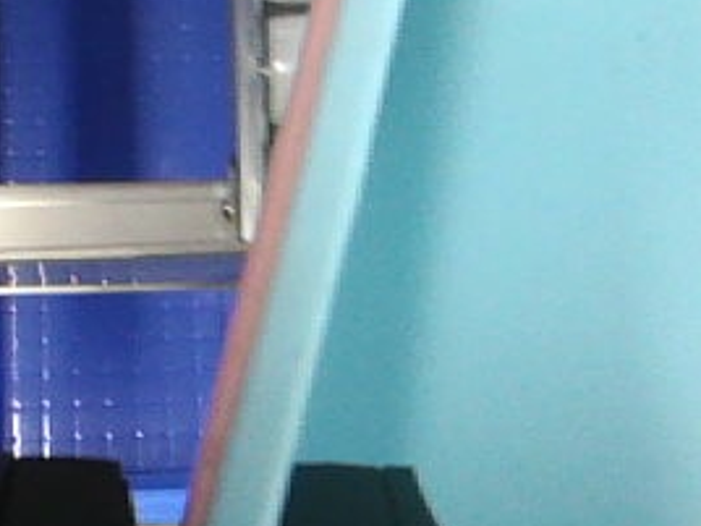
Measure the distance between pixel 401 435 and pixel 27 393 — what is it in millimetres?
706

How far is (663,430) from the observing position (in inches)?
7.28

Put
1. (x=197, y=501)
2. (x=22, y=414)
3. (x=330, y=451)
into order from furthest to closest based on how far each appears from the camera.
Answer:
(x=22, y=414) > (x=330, y=451) > (x=197, y=501)

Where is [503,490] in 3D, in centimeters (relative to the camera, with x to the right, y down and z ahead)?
(2.0, 3.0, 17.7)

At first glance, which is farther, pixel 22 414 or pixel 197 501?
pixel 22 414

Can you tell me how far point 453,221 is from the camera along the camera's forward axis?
0.608 ft

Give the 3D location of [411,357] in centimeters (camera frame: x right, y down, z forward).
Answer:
(0.8, 1.3, 17.9)

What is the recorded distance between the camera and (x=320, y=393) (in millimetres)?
173

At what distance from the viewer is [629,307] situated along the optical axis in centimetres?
18.8

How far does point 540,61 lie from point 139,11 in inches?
28.06

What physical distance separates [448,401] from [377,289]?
0.018m

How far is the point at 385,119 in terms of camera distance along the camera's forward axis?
0.609ft

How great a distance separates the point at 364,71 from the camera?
0.116 m

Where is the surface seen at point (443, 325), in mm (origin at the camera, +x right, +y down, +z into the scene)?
(13, 9, 181)

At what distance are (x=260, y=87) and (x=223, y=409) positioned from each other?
0.261 metres

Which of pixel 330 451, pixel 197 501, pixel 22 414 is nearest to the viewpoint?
pixel 197 501

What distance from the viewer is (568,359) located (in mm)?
184

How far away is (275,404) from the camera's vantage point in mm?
106

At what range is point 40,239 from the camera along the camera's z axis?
1.182 feet

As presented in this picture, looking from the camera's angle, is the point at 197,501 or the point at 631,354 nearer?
the point at 197,501

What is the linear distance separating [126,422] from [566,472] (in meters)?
0.695
